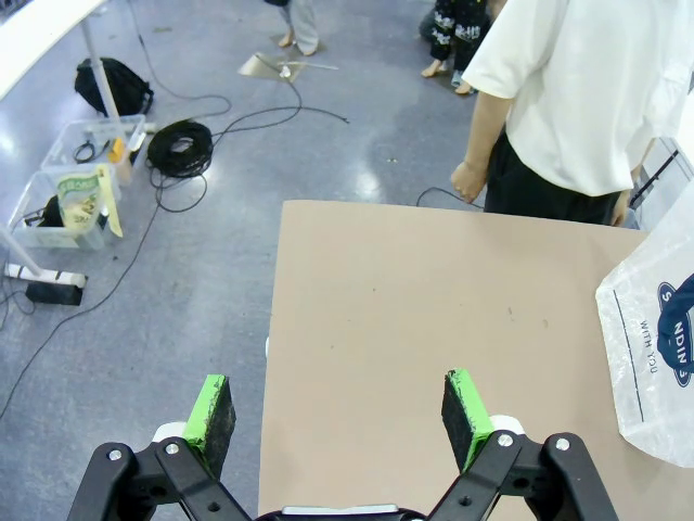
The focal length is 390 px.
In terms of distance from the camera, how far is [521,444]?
9.0 centimetres

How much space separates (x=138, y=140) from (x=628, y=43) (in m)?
2.014

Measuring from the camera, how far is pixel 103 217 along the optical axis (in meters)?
1.529

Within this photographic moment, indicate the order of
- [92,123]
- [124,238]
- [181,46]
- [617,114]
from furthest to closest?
1. [181,46]
2. [92,123]
3. [124,238]
4. [617,114]

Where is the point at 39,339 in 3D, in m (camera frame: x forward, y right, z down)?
(1.277, -1.295, 0.309)

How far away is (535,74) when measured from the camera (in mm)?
570

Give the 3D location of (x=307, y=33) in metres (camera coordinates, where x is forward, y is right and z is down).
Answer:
(2.244, -0.257, -1.509)

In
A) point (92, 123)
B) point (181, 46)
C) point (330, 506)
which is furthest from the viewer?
point (181, 46)

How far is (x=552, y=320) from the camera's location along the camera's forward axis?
0.504 m

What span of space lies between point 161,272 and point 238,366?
0.519 metres

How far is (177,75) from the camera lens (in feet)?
7.224

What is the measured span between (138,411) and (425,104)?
2112mm

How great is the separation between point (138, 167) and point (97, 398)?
1.151 metres

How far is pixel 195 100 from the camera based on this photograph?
6.745ft

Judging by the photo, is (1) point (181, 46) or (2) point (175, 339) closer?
(2) point (175, 339)

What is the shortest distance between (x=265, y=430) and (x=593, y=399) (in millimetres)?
432

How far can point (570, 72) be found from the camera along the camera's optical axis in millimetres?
508

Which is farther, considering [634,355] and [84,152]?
[84,152]

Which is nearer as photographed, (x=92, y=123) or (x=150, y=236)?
(x=150, y=236)

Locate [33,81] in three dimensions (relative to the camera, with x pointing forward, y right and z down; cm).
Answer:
(230.4, -267.7, -156.5)

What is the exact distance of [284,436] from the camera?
0.404m

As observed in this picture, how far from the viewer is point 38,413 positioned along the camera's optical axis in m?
1.117

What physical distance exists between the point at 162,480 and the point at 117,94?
2400 millimetres
